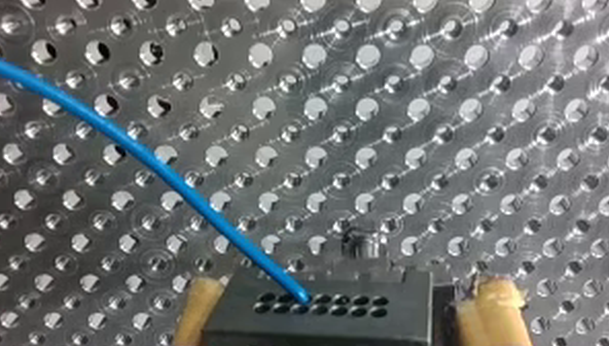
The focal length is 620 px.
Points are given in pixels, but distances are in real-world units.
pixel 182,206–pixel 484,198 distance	4.9 inches
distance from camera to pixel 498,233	10.0 inches
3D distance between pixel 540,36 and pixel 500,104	1.1 inches
